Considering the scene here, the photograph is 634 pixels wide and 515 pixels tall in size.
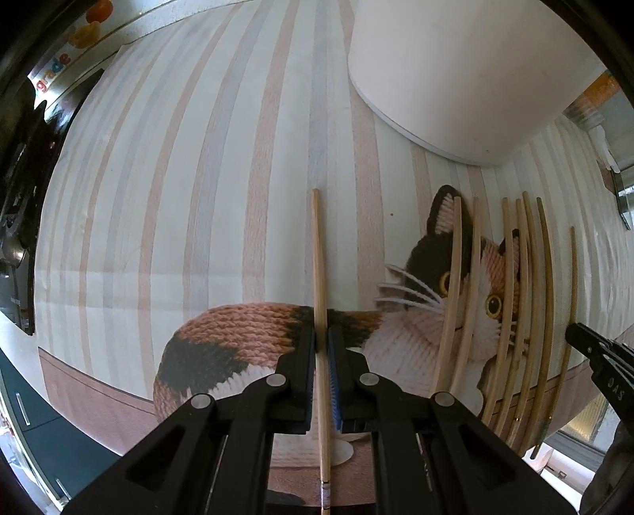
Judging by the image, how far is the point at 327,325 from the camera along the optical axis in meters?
0.129

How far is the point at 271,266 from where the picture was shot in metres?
0.133

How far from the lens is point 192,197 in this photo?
13.6cm

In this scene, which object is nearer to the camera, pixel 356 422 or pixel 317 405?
pixel 356 422

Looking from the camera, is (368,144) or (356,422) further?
(368,144)

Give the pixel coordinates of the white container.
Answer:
(468, 71)

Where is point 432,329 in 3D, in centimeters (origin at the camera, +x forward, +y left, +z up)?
(13.0, -6.9, -3.6)

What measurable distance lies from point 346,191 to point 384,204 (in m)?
0.025

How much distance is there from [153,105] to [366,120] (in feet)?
0.629

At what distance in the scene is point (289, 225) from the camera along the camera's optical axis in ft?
0.443

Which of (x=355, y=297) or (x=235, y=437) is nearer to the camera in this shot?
(x=235, y=437)

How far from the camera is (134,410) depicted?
0.400ft

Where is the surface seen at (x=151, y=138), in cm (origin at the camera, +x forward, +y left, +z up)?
(14.0, 13.5, 10.5)

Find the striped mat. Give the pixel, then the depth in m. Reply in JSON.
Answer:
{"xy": [197, 178], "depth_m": 0.137}

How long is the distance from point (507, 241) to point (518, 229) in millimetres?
21

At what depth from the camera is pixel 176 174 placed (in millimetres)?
137

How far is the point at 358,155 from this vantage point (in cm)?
13.9

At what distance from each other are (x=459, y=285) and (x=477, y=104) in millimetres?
108

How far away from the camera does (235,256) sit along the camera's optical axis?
0.133m
